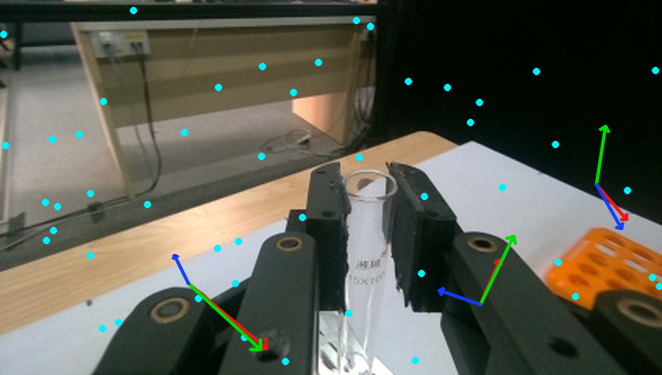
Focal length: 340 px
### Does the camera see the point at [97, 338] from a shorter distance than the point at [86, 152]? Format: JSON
{"value": true}

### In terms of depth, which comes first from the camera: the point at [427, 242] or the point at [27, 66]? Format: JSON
{"value": "point at [427, 242]"}

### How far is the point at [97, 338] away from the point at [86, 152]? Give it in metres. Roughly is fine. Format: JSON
{"value_m": 1.9}

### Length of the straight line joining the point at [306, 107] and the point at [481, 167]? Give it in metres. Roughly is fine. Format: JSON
{"value_m": 1.8}

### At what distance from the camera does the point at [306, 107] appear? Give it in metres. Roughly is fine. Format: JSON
{"value_m": 2.2}

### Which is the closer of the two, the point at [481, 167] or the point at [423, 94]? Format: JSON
{"value": "point at [481, 167]"}

